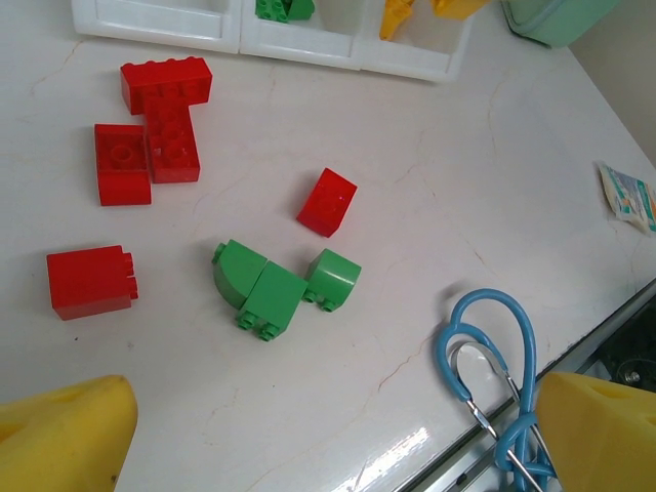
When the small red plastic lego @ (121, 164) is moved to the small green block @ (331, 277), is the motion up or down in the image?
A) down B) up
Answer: A
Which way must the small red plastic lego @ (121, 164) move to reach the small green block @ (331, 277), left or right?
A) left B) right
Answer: B
